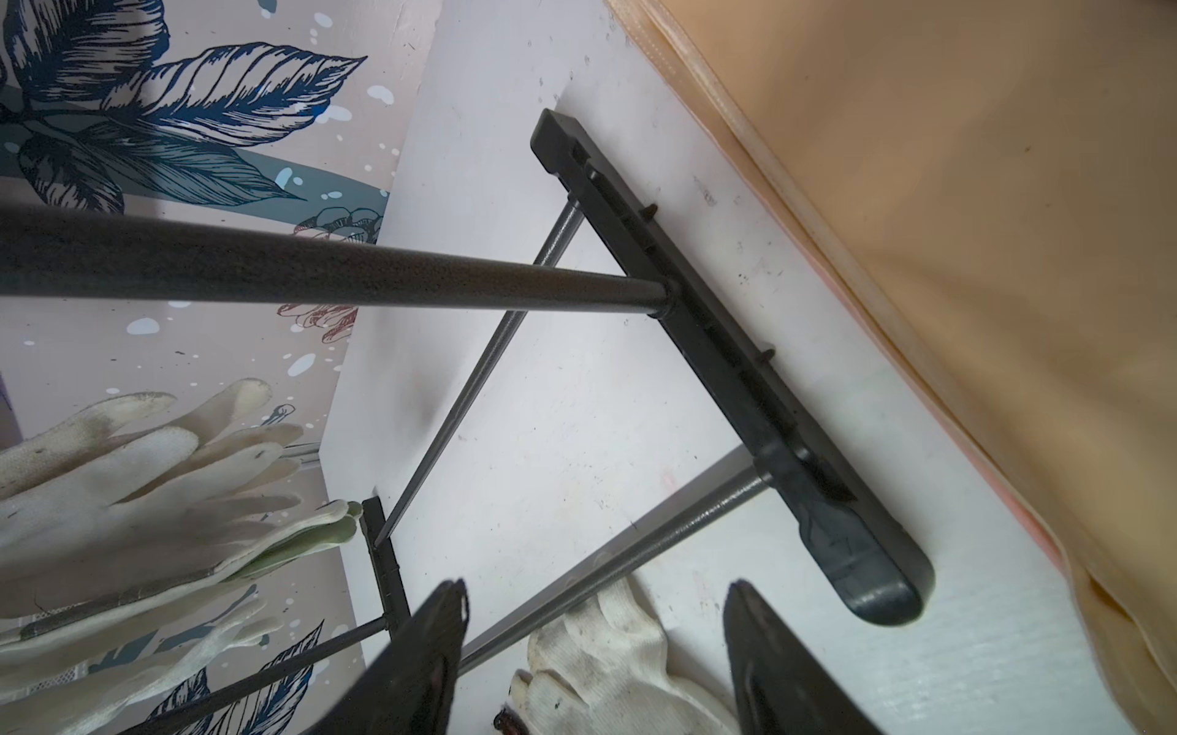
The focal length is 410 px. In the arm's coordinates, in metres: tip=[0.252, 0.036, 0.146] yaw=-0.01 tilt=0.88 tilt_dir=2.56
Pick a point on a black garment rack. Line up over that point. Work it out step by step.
Black garment rack: pixel (732, 375)
Spot straight below the gripper: (784, 486)
Error right in the image ≈ -0.023 m
Error up in the image ≈ 0.043 m
Image right, in the arm's axes = (cos(yaw), sin(yaw)) = (cos(-0.01), sin(-0.01)) = (1.000, -0.010)
Image up, in the arm's axes = (-sin(yaw), cos(yaw)) = (0.010, 1.000)
Move = error right * image right + error up * image up = -0.023 * (1.000, -0.010) + 0.043 * (0.010, 1.000) = (-0.023, 0.043) m
Target = tip + move = (0.252, 0.036) + (-0.023, 0.043) = (0.229, 0.079) m
Length of the move = sqrt((-0.023)^2 + 0.043^2) = 0.049 m
Lined up already (within 0.02 m)? 0.049 >= 0.02, so no
